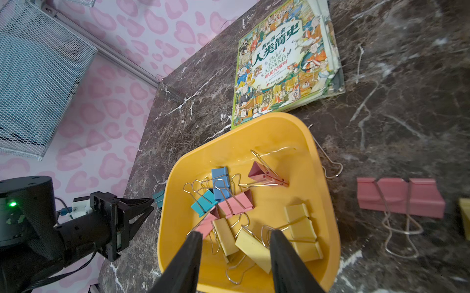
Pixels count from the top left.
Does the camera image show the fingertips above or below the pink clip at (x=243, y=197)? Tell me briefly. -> In the camera image, the fingertips are below the pink clip at (x=243, y=197).
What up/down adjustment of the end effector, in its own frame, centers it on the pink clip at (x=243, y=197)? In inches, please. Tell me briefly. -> The gripper should go 2.9 inches down.
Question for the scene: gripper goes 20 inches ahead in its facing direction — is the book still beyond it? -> nope
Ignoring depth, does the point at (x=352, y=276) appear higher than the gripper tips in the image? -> Nope.
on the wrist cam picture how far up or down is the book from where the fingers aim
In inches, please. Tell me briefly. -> I'd say 2.8 inches up.
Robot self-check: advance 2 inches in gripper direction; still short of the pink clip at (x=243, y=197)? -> yep
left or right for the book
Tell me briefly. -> Right, I think.
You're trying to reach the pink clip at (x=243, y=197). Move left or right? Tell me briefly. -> The answer is right.
